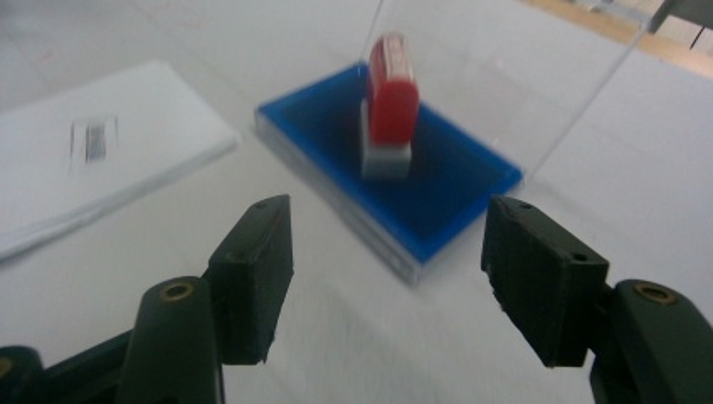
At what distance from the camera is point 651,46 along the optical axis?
0.359 m

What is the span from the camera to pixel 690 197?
0.212 metres

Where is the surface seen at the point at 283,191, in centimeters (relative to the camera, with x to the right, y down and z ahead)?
(-3.9, -0.6, 19.7)

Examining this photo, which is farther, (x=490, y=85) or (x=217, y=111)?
(x=490, y=85)

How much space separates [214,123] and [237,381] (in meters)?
0.149

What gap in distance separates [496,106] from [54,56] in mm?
318

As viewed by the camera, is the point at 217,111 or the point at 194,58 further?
the point at 194,58

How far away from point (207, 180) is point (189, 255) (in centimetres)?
4.6

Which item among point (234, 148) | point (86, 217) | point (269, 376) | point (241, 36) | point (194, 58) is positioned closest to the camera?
point (269, 376)

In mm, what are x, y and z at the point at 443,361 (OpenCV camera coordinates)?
(36, 64, 148)

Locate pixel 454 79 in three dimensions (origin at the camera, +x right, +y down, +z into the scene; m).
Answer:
(0.074, -0.091, 0.271)

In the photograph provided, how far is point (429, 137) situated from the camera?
207mm

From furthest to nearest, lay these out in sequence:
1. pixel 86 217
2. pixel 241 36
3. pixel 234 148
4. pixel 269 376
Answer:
pixel 241 36 → pixel 234 148 → pixel 86 217 → pixel 269 376

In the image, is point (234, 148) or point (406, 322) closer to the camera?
point (406, 322)

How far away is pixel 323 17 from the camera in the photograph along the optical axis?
12.54 inches

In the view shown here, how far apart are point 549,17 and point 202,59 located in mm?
320

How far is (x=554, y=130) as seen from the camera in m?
0.243

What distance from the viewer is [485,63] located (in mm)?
290

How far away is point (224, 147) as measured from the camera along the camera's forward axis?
21.0cm

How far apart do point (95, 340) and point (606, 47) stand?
41.6 centimetres

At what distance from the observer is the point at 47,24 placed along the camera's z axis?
0.286 m

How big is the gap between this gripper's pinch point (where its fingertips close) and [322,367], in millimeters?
68

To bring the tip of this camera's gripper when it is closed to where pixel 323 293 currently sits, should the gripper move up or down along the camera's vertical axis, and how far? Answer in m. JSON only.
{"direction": "down", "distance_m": 0.032}

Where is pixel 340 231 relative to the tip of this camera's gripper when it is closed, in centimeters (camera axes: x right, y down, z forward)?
(-1.6, 0.6, 7.1)

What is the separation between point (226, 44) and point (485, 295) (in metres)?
0.257

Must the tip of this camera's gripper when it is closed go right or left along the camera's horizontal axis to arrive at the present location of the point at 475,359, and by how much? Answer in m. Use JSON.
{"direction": "right", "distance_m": 0.040}

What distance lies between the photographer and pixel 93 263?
0.538 ft
